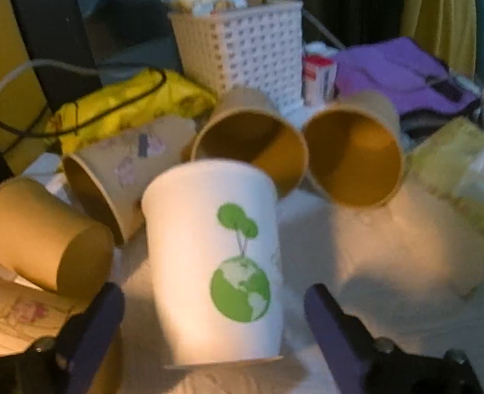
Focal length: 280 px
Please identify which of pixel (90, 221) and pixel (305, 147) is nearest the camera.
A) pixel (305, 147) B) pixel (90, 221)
B)
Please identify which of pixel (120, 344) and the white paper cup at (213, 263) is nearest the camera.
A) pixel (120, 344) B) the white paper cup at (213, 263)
B)
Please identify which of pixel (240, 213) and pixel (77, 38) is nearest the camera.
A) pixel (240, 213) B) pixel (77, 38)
A)
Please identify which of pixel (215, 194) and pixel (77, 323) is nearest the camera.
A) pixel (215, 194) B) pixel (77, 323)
B)
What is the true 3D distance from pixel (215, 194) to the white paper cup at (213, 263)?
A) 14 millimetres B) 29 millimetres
B)
